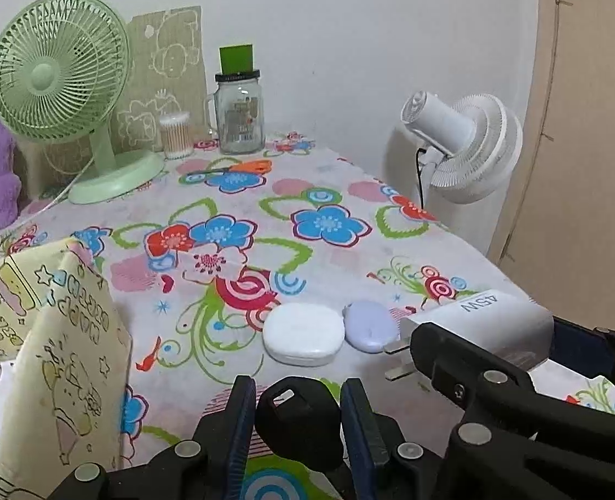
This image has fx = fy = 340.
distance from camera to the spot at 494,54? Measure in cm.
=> Roughly 80.1 cm.
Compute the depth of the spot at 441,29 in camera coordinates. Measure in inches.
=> Roughly 27.6 in from the viewpoint.
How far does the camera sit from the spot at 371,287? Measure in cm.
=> Somewhere near 27.8 cm.
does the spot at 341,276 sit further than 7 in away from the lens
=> Yes.
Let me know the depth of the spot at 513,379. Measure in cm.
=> The spot at 513,379 sits about 7.5 cm away.
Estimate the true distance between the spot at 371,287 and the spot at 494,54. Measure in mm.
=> About 994 mm apart.
